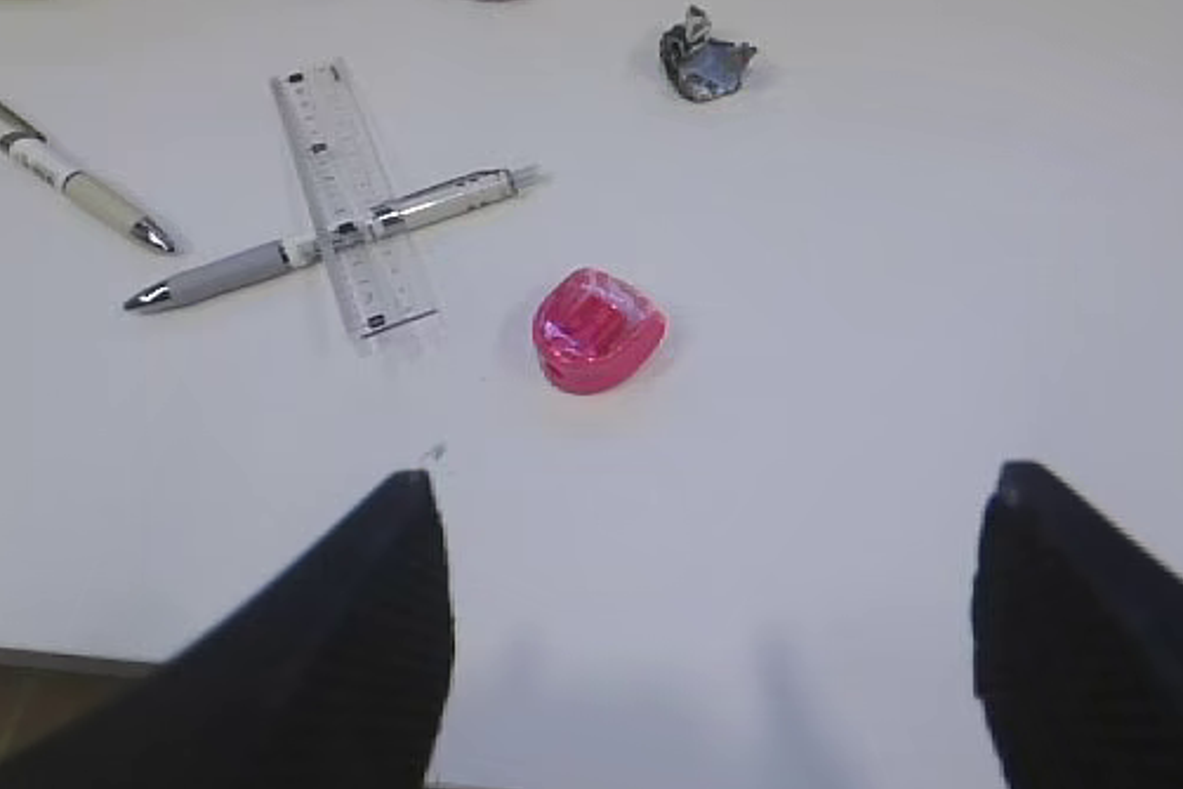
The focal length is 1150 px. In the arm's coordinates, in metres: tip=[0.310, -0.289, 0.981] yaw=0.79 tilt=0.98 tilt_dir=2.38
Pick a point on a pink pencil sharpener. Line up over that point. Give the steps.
Pink pencil sharpener: at (597, 328)
Where the gripper would land: (727, 782)
Gap right in the image ≈ -0.038 m
Gap up in the image ≈ 0.137 m
Image right, in the arm's axes = (cos(yaw), sin(yaw)) = (cos(0.79), sin(0.79)) = (0.704, 0.710)
Image up, in the arm's axes = (-sin(yaw), cos(yaw)) = (-0.710, 0.704)
Move = gap right × image right + gap up × image up = -0.038 × (0.704, 0.710) + 0.137 × (-0.710, 0.704) = (-0.124, 0.069) m
Goal = tip + move = (0.310, -0.289) + (-0.124, 0.069) = (0.186, -0.220) m
Length of the move = √((-0.124)² + 0.069²) = 0.142 m
Already lined up (within 0.02 m)? 0.142 ≥ 0.02, so no
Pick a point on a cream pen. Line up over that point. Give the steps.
Cream pen: at (64, 170)
Where the gripper would land: (727, 782)
Gap right in the image ≈ -0.241 m
Gap up in the image ≈ 0.219 m
Image right, in the arm's axes = (cos(yaw), sin(yaw)) = (cos(0.79), sin(0.79)) = (0.704, 0.710)
Image up, in the arm's axes = (-sin(yaw), cos(yaw)) = (-0.710, 0.704)
Move = gap right × image right + gap up × image up = -0.241 × (0.704, 0.710) + 0.219 × (-0.710, 0.704) = (-0.325, -0.017) m
Goal = tip + move = (0.310, -0.289) + (-0.325, -0.017) = (-0.015, -0.306) m
Length of the move = √((-0.325)² + (-0.017)²) = 0.325 m
Already lined up (within 0.02 m)? 0.325 ≥ 0.02, so no
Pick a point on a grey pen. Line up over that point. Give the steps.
Grey pen: at (305, 248)
Where the gripper would land: (727, 782)
Gap right in the image ≈ -0.143 m
Gap up in the image ≈ 0.179 m
Image right, in the arm's axes = (cos(yaw), sin(yaw)) = (cos(0.79), sin(0.79)) = (0.704, 0.710)
Image up, in the arm's axes = (-sin(yaw), cos(yaw)) = (-0.710, 0.704)
Move = gap right × image right + gap up × image up = -0.143 × (0.704, 0.710) + 0.179 × (-0.710, 0.704) = (-0.228, 0.024) m
Goal = tip + move = (0.310, -0.289) + (-0.228, 0.024) = (0.082, -0.265) m
Length of the move = √((-0.228)² + 0.024²) = 0.229 m
Already lined up (within 0.02 m)? 0.229 ≥ 0.02, so no
